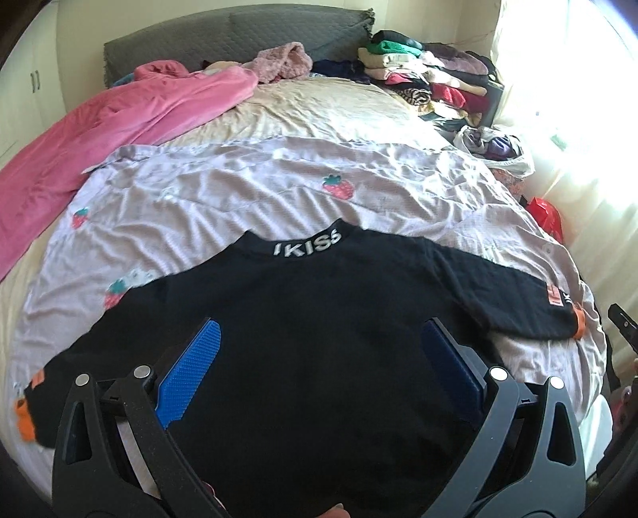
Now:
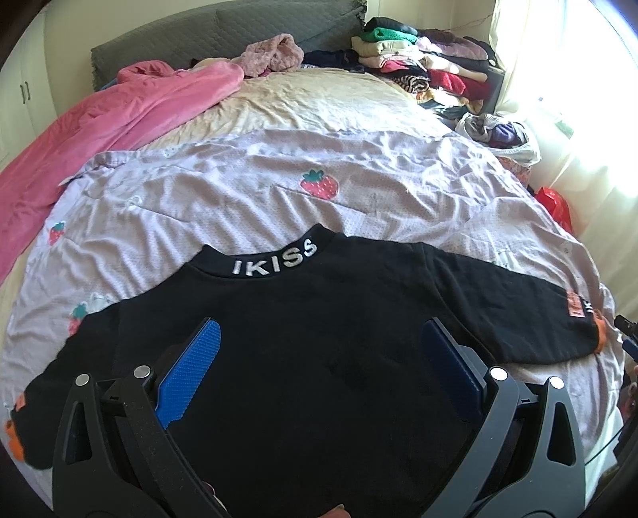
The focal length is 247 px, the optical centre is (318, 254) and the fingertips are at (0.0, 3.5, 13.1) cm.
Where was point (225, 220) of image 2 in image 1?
[260, 212]
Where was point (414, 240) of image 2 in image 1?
[416, 235]
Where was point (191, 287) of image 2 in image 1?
[238, 263]
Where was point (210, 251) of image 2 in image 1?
[251, 236]
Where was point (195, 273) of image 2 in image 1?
[241, 252]
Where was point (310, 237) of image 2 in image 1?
[335, 228]
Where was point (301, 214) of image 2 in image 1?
[325, 211]
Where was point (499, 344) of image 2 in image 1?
[486, 316]
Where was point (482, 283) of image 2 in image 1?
[472, 271]
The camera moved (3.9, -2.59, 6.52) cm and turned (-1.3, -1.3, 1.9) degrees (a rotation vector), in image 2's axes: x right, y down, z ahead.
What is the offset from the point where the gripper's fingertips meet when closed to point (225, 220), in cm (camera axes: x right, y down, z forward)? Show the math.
Match in image 1: (260, 212)
Lens distortion: too large to triangulate
Depth by eye ≈ 30.7 cm
Right of the camera ≈ -12.3 cm
Down from the camera ≈ -4.6 cm
Offset = (right, down, depth) - fingertips = (-12.3, -4.6, 30.7) - (0.0, 3.5, 13.1) = (-12.3, -8.1, 17.6) cm
Between the fingers? no
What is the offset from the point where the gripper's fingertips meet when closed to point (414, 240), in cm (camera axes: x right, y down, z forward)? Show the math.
Match in image 1: (416, 235)
Lens distortion: too large to triangulate
Depth by eye ≈ 29.8 cm
Right of the camera ≈ 12.3 cm
Down from the camera ≈ -1.8 cm
Offset = (right, down, depth) - fingertips = (12.3, -1.8, 29.8) - (0.0, 3.5, 13.1) = (12.3, -5.3, 16.7) cm
Between the fingers? no
